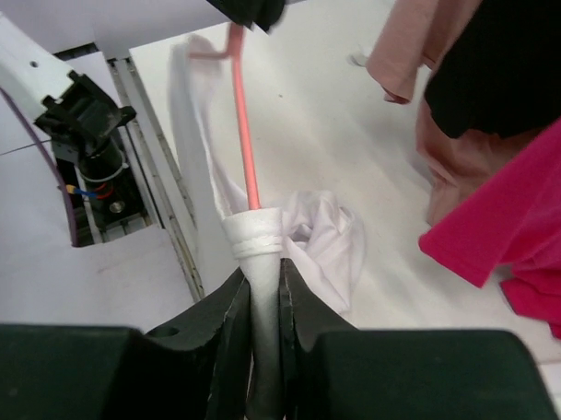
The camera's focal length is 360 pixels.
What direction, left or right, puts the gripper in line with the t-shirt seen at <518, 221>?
right
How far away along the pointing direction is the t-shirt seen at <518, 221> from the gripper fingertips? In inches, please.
3.6
